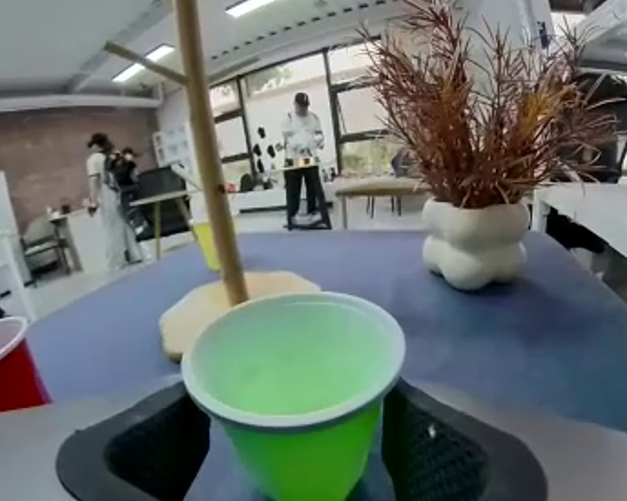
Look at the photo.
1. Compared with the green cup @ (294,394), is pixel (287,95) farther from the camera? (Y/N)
Y.
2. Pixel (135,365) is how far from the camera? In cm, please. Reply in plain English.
The camera sees pixel (135,365) at a depth of 19.2cm.
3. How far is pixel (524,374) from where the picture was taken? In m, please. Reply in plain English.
The distance between the lens and pixel (524,374) is 0.143m.
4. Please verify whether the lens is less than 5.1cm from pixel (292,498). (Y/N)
N.
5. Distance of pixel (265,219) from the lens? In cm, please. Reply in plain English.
Seen from the camera, pixel (265,219) lies at a depth of 420.4cm.
